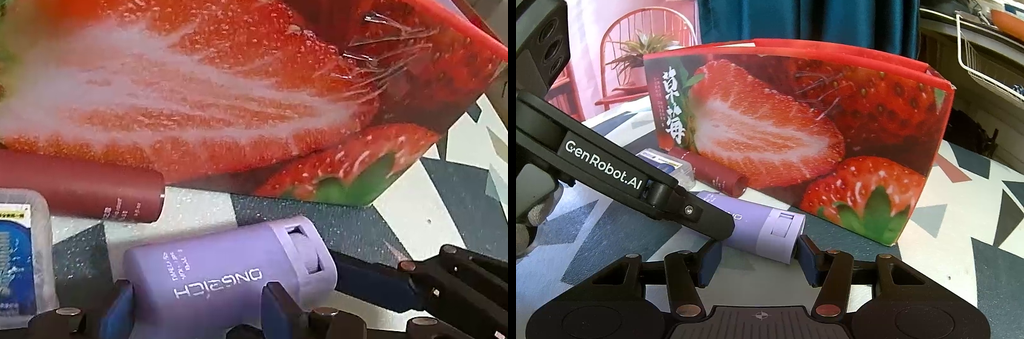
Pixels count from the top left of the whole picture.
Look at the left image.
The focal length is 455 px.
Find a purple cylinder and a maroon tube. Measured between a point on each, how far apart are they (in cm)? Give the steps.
Purple cylinder: pixel (229, 284), depth ≈ 16.5 cm
Maroon tube: pixel (42, 181), depth ≈ 16.5 cm
Gap in the image plane ≈ 8.0 cm
Depth gap = 16.5 - 16.5 = 0.0 cm
Total distance = √(gap in the image plane² + depth gap²) = √(8.0² + 0.0²) = 8.0 cm
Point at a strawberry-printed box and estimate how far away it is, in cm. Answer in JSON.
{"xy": [145, 46], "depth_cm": 14.3}
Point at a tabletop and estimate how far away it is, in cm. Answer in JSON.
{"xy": [477, 186], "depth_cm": 34.9}
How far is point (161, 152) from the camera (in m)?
0.189
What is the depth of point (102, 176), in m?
0.177
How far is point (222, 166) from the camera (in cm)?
20.3
